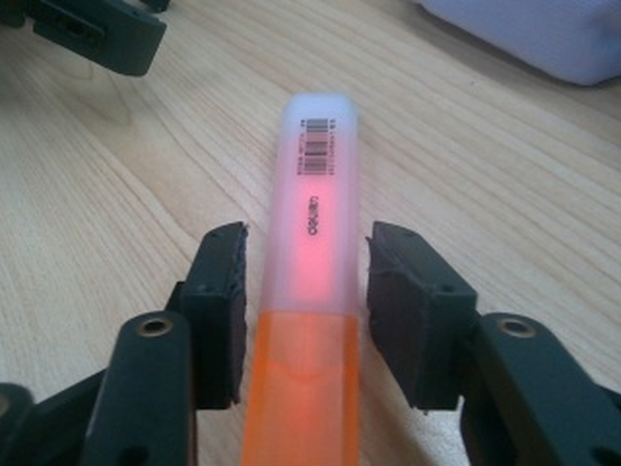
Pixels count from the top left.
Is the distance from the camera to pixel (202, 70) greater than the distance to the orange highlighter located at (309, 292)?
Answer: yep
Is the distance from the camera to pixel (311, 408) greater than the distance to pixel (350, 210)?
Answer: nope
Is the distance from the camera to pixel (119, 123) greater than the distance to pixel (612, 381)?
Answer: yep
